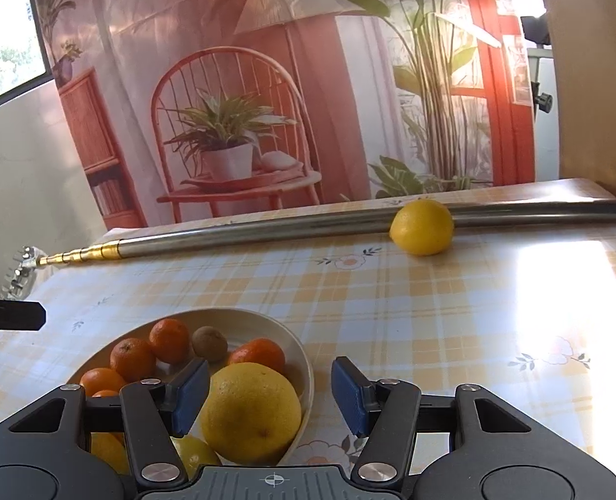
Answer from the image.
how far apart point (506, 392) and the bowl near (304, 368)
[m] 0.130
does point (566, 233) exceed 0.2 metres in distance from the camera yes
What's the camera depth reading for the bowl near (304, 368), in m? 0.215
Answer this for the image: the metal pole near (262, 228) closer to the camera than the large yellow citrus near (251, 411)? no
